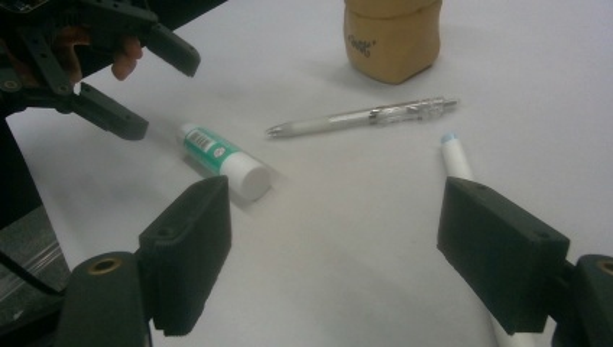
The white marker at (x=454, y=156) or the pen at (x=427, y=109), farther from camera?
pen
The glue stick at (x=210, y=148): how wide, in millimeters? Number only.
23
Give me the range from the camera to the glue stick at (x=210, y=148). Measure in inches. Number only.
9.0
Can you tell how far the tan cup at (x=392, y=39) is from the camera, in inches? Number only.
9.6
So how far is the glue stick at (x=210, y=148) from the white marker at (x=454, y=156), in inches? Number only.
6.5
